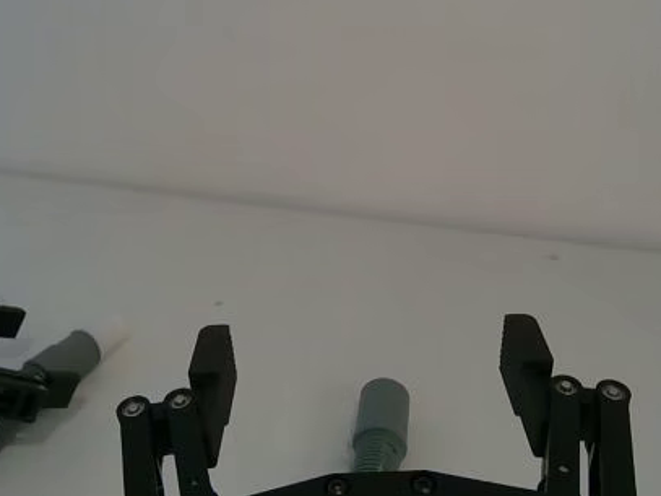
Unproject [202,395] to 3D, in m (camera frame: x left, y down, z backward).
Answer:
(0.030, 0.035, -0.153)

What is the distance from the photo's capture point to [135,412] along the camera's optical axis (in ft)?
0.481

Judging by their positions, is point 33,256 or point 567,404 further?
point 33,256

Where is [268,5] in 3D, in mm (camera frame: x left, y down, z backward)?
(53, -209, -540)

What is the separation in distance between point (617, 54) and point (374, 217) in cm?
26.2

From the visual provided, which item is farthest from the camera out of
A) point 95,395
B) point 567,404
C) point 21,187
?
point 21,187

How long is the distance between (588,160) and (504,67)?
0.377 feet

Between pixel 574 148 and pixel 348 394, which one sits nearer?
pixel 348 394

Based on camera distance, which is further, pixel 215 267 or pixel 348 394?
pixel 215 267

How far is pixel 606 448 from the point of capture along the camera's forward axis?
134 millimetres

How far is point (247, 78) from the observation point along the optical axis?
585mm

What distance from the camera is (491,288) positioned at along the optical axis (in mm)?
502

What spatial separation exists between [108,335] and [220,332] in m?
0.299

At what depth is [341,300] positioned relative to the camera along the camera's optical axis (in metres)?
0.483

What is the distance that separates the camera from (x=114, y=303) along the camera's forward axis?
48.1 centimetres

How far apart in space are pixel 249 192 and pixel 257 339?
0.244 meters

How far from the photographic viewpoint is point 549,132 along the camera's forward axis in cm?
54.9

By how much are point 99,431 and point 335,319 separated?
171 millimetres

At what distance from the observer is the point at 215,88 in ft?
1.967

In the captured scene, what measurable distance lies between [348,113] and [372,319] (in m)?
0.211

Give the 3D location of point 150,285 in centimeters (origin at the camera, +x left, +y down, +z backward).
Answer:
(13.9, 2.9, -50.0)

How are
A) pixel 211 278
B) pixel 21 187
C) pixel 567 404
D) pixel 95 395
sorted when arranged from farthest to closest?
pixel 21 187 → pixel 211 278 → pixel 95 395 → pixel 567 404

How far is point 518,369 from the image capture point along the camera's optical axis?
158 mm
